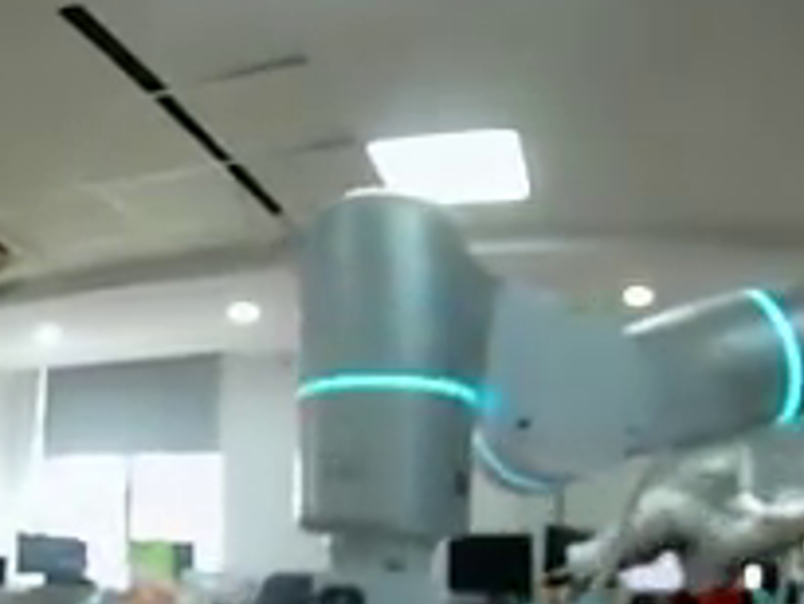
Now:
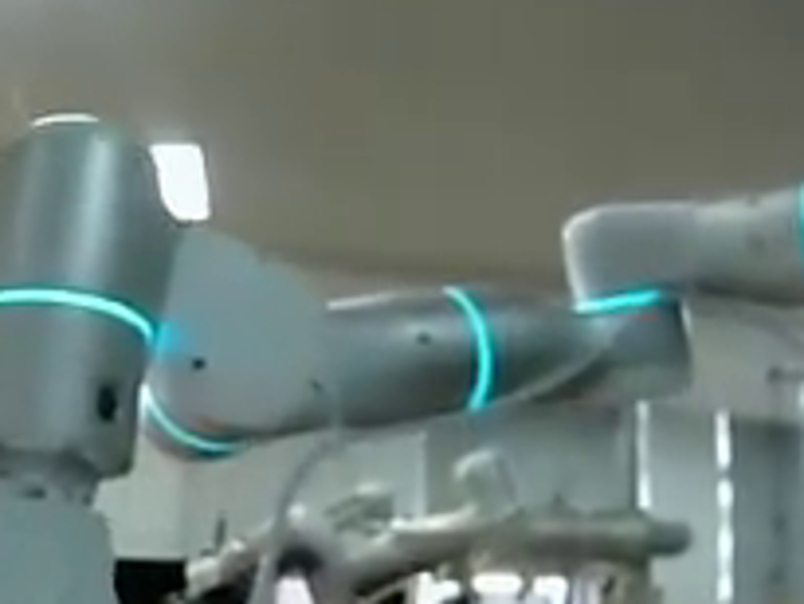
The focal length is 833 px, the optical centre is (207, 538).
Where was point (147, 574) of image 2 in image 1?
[491, 548]
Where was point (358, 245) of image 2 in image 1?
[671, 212]
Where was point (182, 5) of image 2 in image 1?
[482, 0]
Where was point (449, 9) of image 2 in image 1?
out of view
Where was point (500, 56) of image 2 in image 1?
[784, 23]
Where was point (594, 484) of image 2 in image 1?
out of view
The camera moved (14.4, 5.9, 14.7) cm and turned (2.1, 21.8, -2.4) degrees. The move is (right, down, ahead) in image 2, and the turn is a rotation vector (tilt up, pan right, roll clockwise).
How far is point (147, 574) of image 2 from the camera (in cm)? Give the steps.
Match in image 1: (491, 548)
Lens distortion: too large to triangulate
Depth ≈ 459.2 cm
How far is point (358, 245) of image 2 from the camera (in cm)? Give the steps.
Match in image 1: (671, 212)
Lens distortion: too large to triangulate
Depth ≈ 366.6 cm
